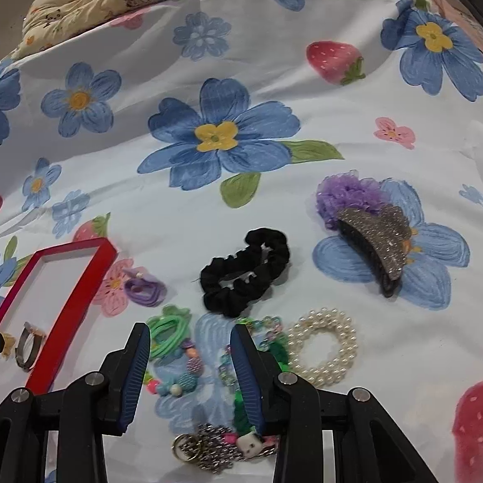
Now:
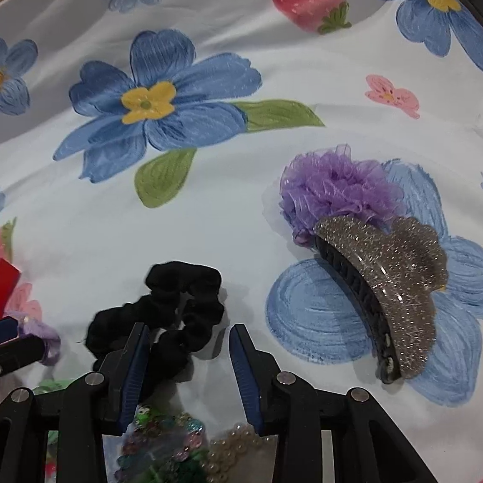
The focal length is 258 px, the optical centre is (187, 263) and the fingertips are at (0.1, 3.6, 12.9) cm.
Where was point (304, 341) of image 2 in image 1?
[335, 272]
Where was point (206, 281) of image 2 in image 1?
[280, 239]
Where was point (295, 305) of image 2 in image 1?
[328, 257]
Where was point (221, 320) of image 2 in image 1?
[289, 261]
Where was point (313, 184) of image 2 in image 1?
[335, 192]
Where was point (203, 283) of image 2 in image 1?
[278, 240]
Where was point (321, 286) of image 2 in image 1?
[342, 248]
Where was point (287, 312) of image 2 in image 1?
[324, 259]
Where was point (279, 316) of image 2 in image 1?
[320, 261]
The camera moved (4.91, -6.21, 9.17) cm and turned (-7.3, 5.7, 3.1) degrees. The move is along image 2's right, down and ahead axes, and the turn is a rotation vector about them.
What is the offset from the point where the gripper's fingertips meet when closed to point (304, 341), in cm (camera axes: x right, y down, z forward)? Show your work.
Match in image 1: (335, 272)
Lens distortion: significant, but it mostly cancels in the depth
Without the rotation = (335, 272) rotated by (7.3, -5.7, -3.1) degrees = (303, 232)
Shift in y = 232 - 341 = -109 px
Pixels from centre = 232 - 263 = -31 px
Depth = (focal length * move down - pixels from centre * move ahead) / shift = (258 * (-6.21) - (-31) * 9.17) / (-109) = (-1602.18 - (-284.27)) / (-109) = -1317.91 / (-109) = 12.1 cm
Right of the camera ~ 6.2 cm
Down from the camera ~ 4.1 cm
From the fingertips = (right, down, depth) - fingertips = (6.2, 4.1, 12.1) - (0.1, 3.6, 12.9) = (6.1, 0.5, -0.8) cm
Would closing now pinch that exact spot? no
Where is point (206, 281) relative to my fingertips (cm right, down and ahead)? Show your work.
Match in image 1: (280, 239)
Lens distortion: small
Without the rotation = (280, 239) rotated by (7.3, -5.7, -3.1) degrees = (251, 202)
Shift in y = 202 - 281 = -79 px
Pixels from centre = 202 - 263 = -61 px
Depth = (focal length * move down - pixels from centre * move ahead) / shift = (258 * (-6.21) - (-61) * 9.17) / (-79) = (-1602.18 - (-559.37)) / (-79) = -1042.81 / (-79) = 13.2 cm
Right of the camera = (x - centre x) * depth / focal length = (206 - 187) * 13.2 / 258 = 1.0 cm
Down from the camera = (y - centre y) * depth / focal length = (281 - 263) * 13.2 / 258 = 0.9 cm
From the fingertips = (right, down, depth) - fingertips = (1.0, 0.9, 13.2) - (0.1, 3.6, 12.9) = (0.9, -2.7, 0.3) cm
Would closing now pinch that exact spot? no
